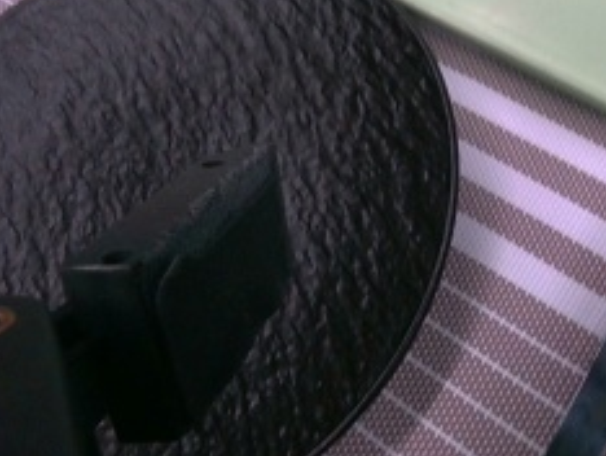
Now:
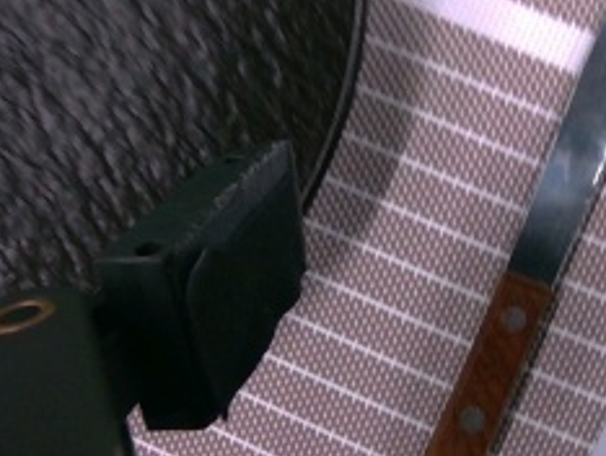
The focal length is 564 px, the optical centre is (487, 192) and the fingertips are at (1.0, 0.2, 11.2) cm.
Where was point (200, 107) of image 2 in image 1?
[298, 311]
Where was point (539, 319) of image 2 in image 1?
out of view
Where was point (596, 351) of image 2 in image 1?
out of view
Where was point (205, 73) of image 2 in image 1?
[309, 286]
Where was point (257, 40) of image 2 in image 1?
[356, 268]
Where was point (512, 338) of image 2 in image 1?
out of view
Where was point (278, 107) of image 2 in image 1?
[359, 324]
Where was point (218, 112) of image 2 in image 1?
[311, 318]
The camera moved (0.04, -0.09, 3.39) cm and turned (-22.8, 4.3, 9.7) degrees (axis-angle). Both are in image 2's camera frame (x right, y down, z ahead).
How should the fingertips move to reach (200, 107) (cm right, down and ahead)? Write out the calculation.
Same point in image 1: (298, 311)
Lens distortion: small
Without the rotation = (298, 311) rotated by (22.8, -4.3, -9.7) degrees = (257, 119)
Parallax in x = 257 − 200 = 57 px
Pixels from centre = 257 − 487 = -230 px
Depth = (focal length × move right − pixels from centre × move ahead) / parallax = (564 × 0.04 − (-230) × 3.39) / 57 = (22.56 − (-779.7)) / 57 = 802.26 / 57 = 14.1 cm
Right of the camera = (x − centre x) × depth / focal length = (200 − 487) × 14.1 / 564 = -7.2 cm
Down from the camera = (y − centre y) × depth / focal length = (107 − 192) × 14.1 / 564 = -2.1 cm
Offset = (right, down, depth) − fingertips = (-7.2, -2.1, 14.1) − (1.0, 0.2, 11.2) = (-8.2, -2.3, 2.9) cm
Between the fingers? no
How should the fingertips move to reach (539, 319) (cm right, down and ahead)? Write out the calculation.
Same point in image 1: out of view, so can't triangulate
Estimated depth ≈ 14.1 cm
Right of the camera = (x − centre x) × depth / focal length = (539 − 487) × 14.1 / 564 = 1.3 cm
Down from the camera = (y − centre y) × depth / focal length = (319 − 192) × 14.1 / 564 = 3.2 cm
Offset = (right, down, depth) − fingertips = (1.3, 3.2, 14.1) − (1.0, 0.2, 11.2) = (0.3, 3.0, 2.9) cm
Between the fingers? no
